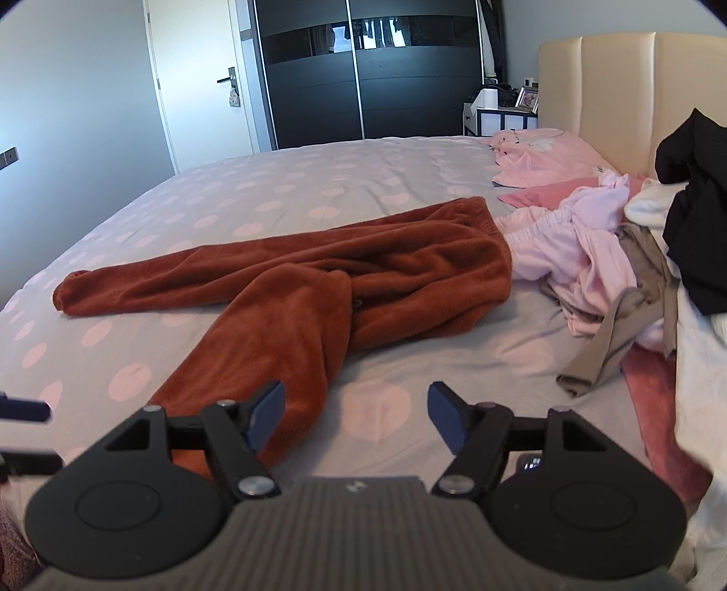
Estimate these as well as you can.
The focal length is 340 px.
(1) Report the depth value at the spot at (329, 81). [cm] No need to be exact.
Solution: 207 centimetres
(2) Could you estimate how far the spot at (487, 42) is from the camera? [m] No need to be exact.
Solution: 1.73 metres
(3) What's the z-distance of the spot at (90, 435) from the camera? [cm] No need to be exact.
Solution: 30 centimetres
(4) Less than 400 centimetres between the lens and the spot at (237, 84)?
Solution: yes
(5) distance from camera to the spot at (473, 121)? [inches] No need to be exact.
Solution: 63 inches
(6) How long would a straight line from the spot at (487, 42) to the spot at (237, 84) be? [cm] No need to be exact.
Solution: 185 centimetres
